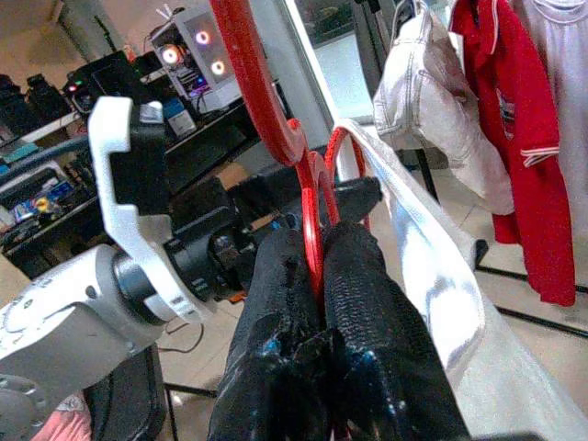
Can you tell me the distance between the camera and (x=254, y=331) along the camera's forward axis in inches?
2.42

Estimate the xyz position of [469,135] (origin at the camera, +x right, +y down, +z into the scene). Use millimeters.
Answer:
(362, -172, 773)

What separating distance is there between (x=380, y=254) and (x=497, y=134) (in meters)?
0.81

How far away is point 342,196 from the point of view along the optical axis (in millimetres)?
185

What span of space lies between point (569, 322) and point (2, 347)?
120.0cm

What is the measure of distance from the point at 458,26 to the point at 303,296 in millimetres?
890

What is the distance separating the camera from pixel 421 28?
74.0 cm

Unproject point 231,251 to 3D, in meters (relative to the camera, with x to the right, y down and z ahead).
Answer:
(-0.032, 0.016, 0.184)

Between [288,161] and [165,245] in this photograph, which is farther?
[165,245]

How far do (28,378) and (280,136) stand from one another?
0.21 m

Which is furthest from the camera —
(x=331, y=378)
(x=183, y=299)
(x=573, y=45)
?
(x=573, y=45)

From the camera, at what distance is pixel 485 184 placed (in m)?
0.79

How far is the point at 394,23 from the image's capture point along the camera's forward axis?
2.595 feet

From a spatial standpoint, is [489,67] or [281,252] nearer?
[281,252]

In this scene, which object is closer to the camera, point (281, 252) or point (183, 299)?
point (281, 252)

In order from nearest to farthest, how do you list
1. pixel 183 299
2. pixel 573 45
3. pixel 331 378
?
pixel 331 378 → pixel 183 299 → pixel 573 45

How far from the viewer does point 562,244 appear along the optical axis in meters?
0.75

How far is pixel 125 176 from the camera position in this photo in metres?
0.16

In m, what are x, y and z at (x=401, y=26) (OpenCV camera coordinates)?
(0.223, -0.404, 0.778)

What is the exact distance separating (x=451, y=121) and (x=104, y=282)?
2.434ft

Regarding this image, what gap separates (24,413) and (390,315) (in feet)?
0.74

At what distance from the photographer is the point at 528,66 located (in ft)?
2.04

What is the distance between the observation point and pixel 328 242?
0.08m
